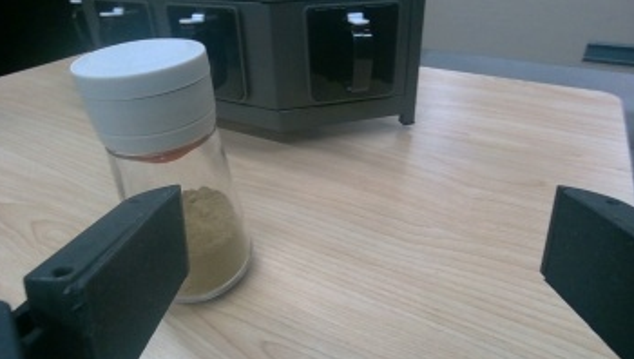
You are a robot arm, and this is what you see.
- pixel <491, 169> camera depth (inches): 14.6
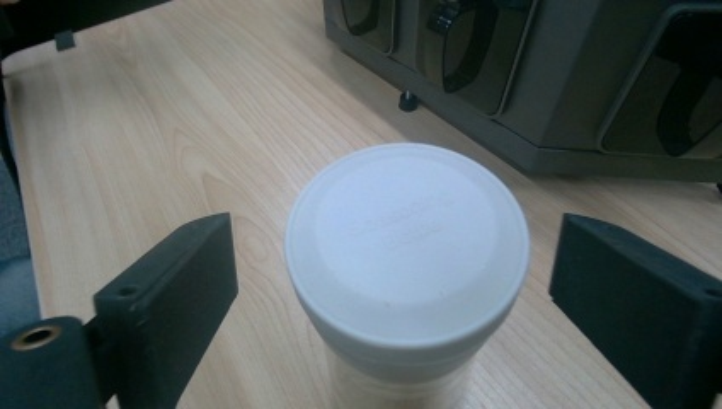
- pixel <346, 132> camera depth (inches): 15.4
